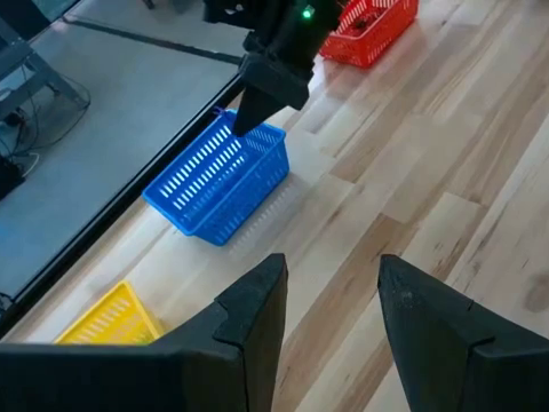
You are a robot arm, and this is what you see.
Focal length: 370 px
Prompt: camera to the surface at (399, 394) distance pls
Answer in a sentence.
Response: The camera sees the surface at (399, 394) at a depth of 27.0 centimetres.

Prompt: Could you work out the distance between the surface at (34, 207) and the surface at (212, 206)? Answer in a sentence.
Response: Taking depth into account, the surface at (34, 207) and the surface at (212, 206) are 238.3 centimetres apart.

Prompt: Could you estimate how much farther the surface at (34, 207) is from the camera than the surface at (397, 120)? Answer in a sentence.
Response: Depth-wise, the surface at (34, 207) exceeds the surface at (397, 120) by 197.0 centimetres.

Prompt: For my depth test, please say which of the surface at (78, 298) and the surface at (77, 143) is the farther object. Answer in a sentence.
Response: As for the surface at (78, 298) and the surface at (77, 143), the farther away is the surface at (77, 143).

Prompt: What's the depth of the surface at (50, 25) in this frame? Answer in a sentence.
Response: From the viewpoint of this photo, the surface at (50, 25) is 452.8 centimetres away.

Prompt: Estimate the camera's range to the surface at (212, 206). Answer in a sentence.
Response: The depth of the surface at (212, 206) is 47.1 centimetres.

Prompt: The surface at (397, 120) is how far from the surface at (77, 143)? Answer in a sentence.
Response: A straight line from the surface at (77, 143) to the surface at (397, 120) would be 273.0 centimetres long.

